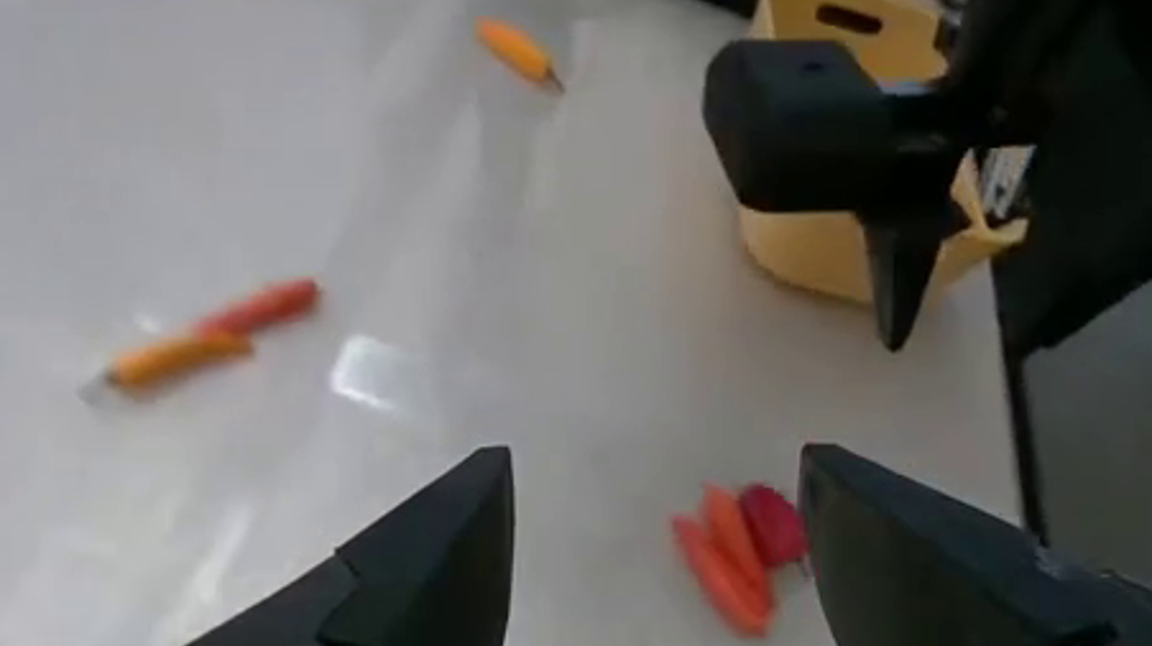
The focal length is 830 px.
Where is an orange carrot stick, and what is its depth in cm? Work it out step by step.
Position in the image: (731, 596)
Opposite edges: (671, 523), (764, 635)
Size in the image = √((764 - 671)² + (635 - 523)²) = 146 px
Physical size ≈ 5.9 cm
Distance = focal length · physical size / size in the image = 830 · 5.9 / 146 = 33.5 cm
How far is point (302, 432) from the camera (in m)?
0.339
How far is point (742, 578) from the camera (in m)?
0.348
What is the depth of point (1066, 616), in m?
0.062
